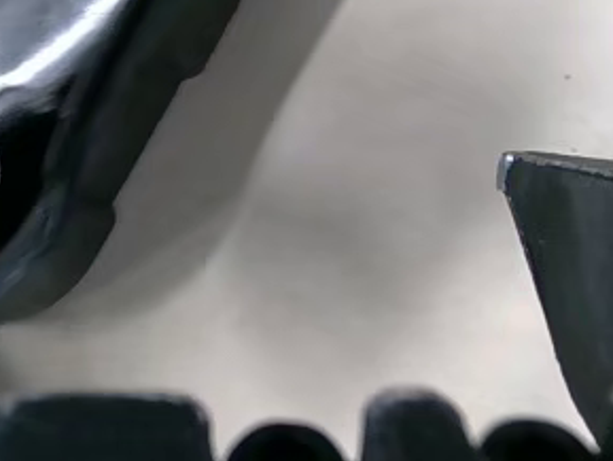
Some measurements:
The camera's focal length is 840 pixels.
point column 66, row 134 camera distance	12 cm
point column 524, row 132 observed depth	13 cm
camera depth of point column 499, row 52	13 cm
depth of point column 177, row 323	13 cm
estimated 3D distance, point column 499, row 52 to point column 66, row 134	7 cm
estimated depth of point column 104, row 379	13 cm
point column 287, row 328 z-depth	13 cm
